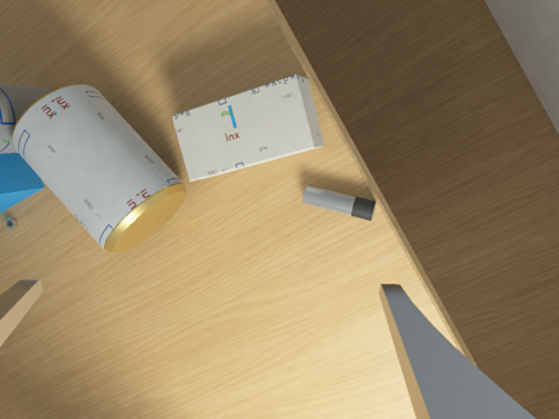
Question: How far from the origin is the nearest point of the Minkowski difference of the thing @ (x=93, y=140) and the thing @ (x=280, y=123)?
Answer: 0.8 cm

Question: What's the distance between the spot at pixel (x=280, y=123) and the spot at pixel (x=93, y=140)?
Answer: 12.7 cm

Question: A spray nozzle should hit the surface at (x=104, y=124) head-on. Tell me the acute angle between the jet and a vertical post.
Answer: 68 degrees

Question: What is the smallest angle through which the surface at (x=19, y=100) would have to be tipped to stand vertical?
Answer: 0 degrees

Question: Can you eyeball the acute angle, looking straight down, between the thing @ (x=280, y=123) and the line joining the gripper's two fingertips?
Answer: 16 degrees

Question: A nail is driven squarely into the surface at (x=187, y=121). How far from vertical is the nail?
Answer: 0 degrees

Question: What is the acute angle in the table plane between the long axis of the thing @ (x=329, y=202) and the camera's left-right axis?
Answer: 11 degrees

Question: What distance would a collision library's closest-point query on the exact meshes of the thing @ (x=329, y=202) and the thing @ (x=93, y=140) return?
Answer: 8.8 cm

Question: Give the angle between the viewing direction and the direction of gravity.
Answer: 20 degrees

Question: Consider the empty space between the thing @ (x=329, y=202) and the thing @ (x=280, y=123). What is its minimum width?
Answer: 2.4 cm

